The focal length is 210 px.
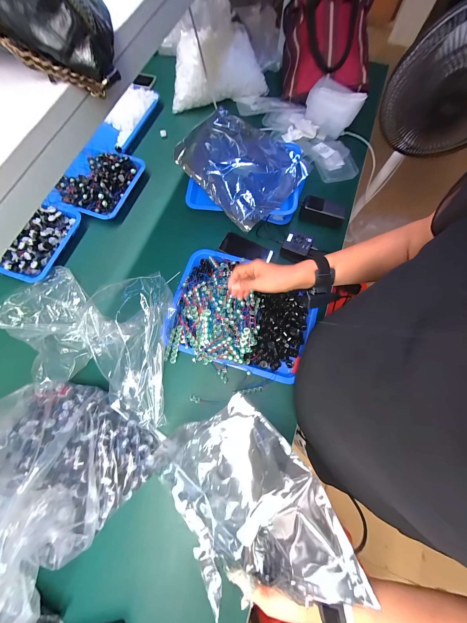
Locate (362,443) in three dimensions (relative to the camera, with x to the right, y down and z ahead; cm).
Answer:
(15.1, 15.4, 25.0)

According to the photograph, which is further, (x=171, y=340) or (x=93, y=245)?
(x=93, y=245)

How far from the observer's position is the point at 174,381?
1.787 ft

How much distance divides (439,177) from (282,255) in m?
1.28

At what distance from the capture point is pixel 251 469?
335 millimetres

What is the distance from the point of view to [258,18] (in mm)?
708

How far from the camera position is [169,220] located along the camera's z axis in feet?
2.28

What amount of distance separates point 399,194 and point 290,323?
1.31m

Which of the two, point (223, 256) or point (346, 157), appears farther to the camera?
point (346, 157)

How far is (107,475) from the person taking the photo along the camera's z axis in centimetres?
42.7

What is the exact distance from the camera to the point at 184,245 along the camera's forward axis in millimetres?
731

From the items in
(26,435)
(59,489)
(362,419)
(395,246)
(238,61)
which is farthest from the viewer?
(238,61)

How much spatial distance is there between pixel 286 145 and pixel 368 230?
1.11m

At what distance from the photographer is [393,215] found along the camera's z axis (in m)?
1.37

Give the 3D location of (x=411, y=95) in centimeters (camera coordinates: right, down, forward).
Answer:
(46.2, -56.0, 55.5)

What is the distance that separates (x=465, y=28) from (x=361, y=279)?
0.59 meters

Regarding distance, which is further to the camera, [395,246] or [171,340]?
[171,340]

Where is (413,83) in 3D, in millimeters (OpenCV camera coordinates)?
(451, -570, 534)

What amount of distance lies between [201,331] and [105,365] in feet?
0.76

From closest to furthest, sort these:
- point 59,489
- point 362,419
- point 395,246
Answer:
point 362,419 < point 395,246 < point 59,489

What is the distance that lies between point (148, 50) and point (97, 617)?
1.08 m

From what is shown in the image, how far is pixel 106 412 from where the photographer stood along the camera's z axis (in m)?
0.47

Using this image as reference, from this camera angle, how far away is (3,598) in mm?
297
